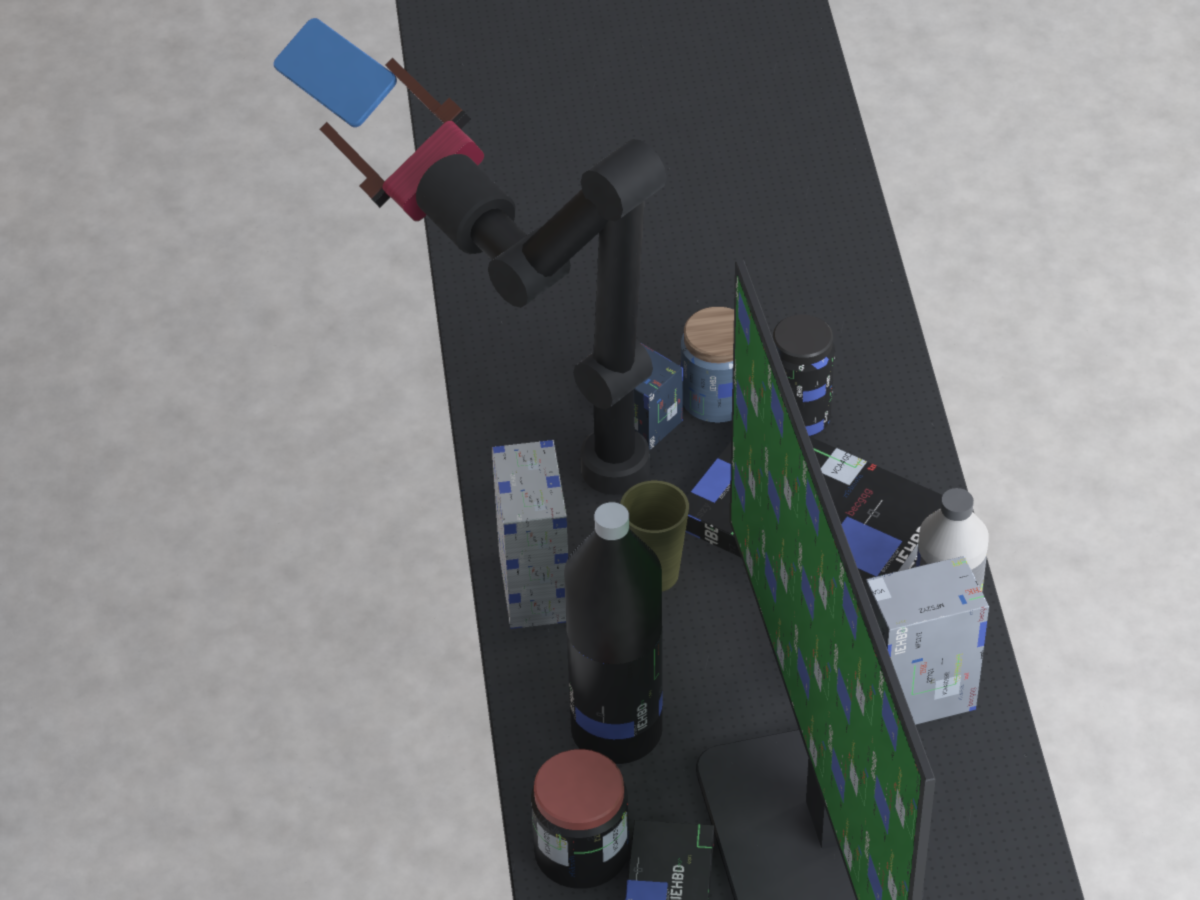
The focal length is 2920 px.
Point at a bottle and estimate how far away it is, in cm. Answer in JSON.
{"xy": [614, 640], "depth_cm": 262.5}
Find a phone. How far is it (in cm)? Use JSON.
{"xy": [335, 72], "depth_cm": 297.3}
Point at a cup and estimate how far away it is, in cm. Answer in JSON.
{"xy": [659, 523], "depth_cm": 289.9}
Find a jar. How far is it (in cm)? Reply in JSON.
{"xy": [808, 366], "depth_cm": 295.6}
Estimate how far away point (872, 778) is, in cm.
235.7
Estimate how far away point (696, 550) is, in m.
2.939
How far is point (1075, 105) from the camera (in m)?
4.729
